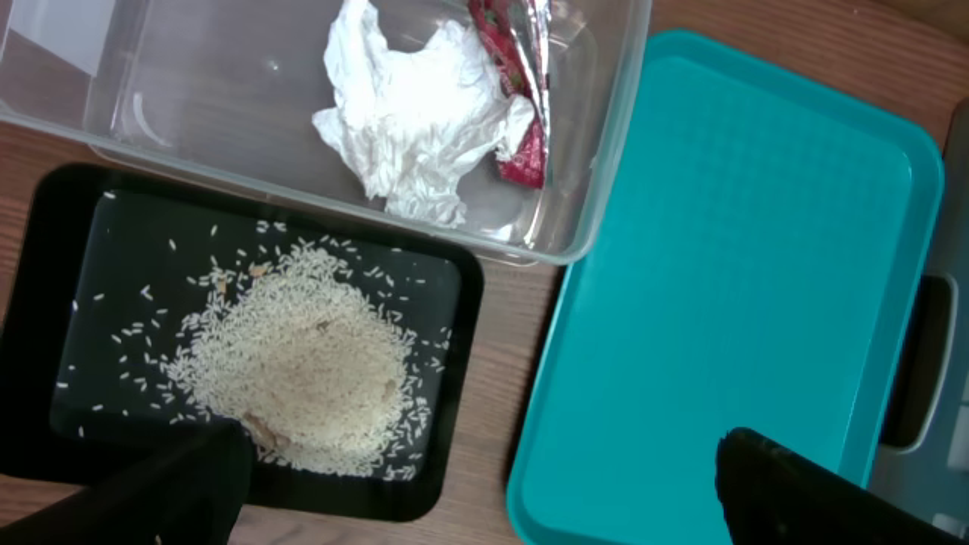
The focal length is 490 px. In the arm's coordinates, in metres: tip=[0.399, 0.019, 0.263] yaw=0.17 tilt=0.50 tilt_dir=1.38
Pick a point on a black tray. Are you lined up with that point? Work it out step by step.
Black tray: pixel (46, 454)
Spot straight below the gripper: (415, 322)
Offset right in the picture: about -0.234 m
Offset up in the picture: about -0.084 m
Picture right, in the arm's axes = (cos(yaw), sin(yaw)) = (cos(0.17), sin(0.17)) = (0.986, 0.169)
Picture up, in the arm's axes = (-sin(yaw), cos(yaw)) = (-0.169, 0.986)
Move = offset right * picture right + offset up * picture up = -0.234 * (0.986, 0.169) + (-0.084) * (-0.169, 0.986) = (-0.217, -0.122) m
Target = tip + move = (0.399, 0.019) + (-0.217, -0.122) = (0.182, -0.103) m
Length of the move = sqrt((-0.217)^2 + (-0.122)^2) = 0.249 m
Lined up (within 0.02 m)? 0.249 >= 0.02, so no
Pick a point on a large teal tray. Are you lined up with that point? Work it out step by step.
Large teal tray: pixel (738, 292)
Spot straight below the gripper: (415, 322)
Offset right in the picture: about 0.262 m
Offset up in the picture: about 0.022 m
Picture right, in the arm's axes = (cos(yaw), sin(yaw)) = (cos(0.17), sin(0.17)) = (0.986, 0.169)
Picture up, in the arm's axes = (-sin(yaw), cos(yaw)) = (-0.169, 0.986)
Move = offset right * picture right + offset up * picture up = 0.262 * (0.986, 0.169) + 0.022 * (-0.169, 0.986) = (0.255, 0.066) m
Target = tip + move = (0.399, 0.019) + (0.255, 0.066) = (0.654, 0.085) m
Length of the move = sqrt(0.255^2 + 0.066^2) = 0.263 m
Lined up (within 0.02 m)? 0.263 >= 0.02, so no
